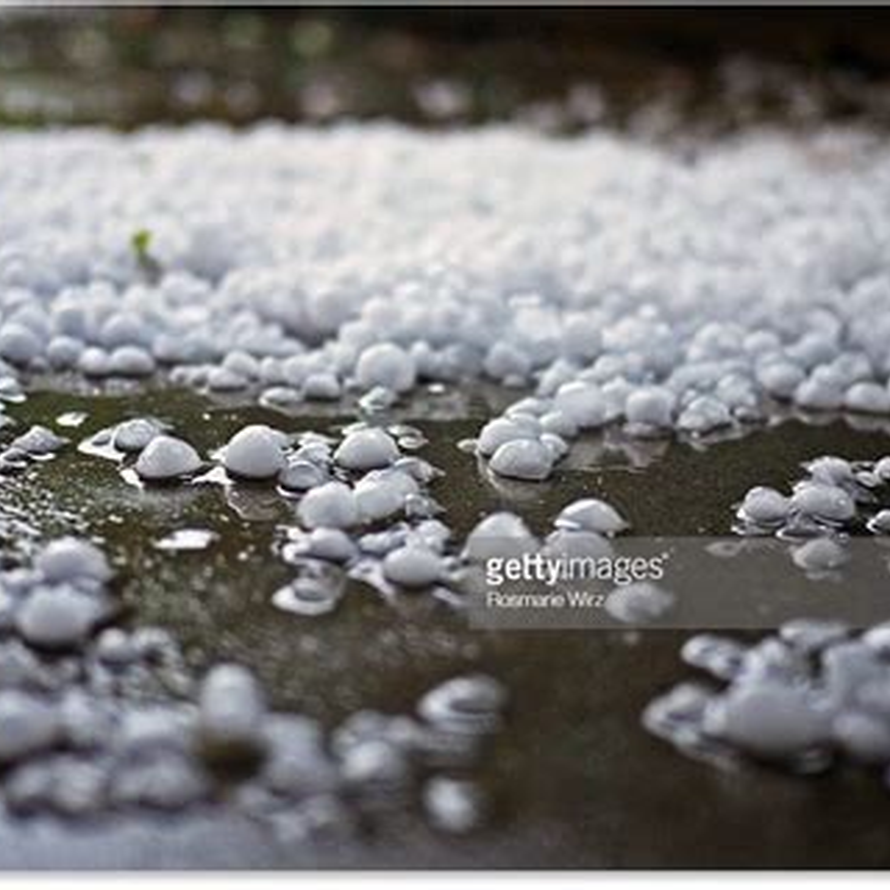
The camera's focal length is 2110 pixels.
The longest visible dimension of the white hailstone located at (x=771, y=721) is 1 centimeter.
Seen from the camera, the white hailstone located at (x=771, y=721) lies at a depth of 19 centimeters.
